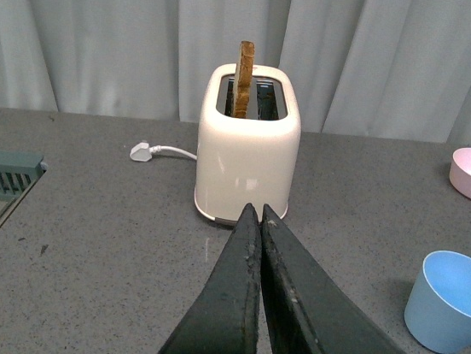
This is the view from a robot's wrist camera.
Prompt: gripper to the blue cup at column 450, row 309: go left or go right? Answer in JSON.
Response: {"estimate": "right"}

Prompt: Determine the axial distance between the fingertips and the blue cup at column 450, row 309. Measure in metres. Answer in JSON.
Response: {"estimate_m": 0.115}

